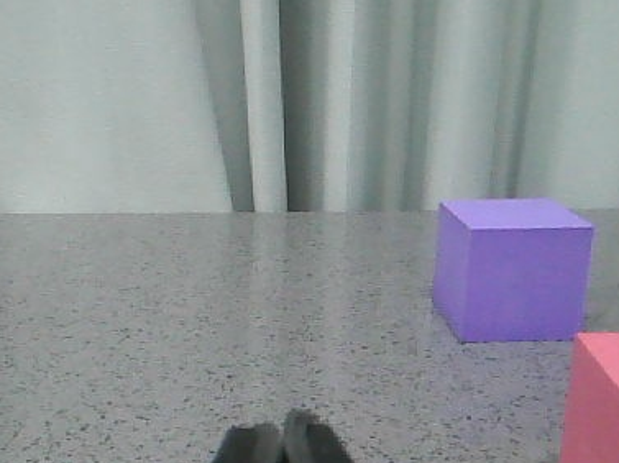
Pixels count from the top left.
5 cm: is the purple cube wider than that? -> yes
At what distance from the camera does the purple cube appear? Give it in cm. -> It's about 39.1 cm away.
